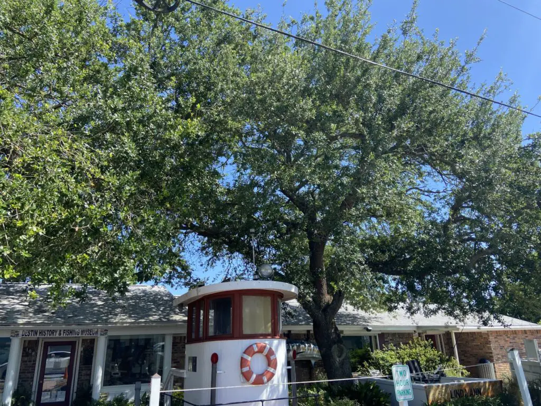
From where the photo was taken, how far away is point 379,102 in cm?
1210

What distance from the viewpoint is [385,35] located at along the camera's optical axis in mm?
13305

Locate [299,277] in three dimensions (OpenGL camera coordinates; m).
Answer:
(0.90, -2.27, -12.42)

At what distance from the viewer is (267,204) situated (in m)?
11.4

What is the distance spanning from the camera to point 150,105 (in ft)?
33.1

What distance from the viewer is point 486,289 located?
42.3 feet

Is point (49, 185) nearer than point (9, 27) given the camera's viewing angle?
Yes

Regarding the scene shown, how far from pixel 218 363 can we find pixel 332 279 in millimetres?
4543

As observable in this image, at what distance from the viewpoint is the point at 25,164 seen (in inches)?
298

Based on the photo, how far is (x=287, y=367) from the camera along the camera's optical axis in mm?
10094

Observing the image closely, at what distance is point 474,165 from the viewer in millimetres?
11656

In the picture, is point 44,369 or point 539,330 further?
point 539,330

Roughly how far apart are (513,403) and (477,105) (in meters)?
9.14

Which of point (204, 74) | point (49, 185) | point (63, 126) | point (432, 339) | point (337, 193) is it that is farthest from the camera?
point (432, 339)

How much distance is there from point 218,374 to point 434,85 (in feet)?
35.0

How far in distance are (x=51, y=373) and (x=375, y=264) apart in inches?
436

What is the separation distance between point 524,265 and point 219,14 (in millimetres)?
13078

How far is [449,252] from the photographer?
1245 cm

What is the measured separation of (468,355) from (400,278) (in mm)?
11198

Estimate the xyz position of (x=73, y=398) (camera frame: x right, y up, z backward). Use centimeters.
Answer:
(-625, -622, -1288)

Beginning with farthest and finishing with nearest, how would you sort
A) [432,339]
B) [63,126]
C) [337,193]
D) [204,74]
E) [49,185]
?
[432,339]
[204,74]
[337,193]
[63,126]
[49,185]

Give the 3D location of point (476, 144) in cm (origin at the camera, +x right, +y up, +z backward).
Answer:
(649, 184, -1275)
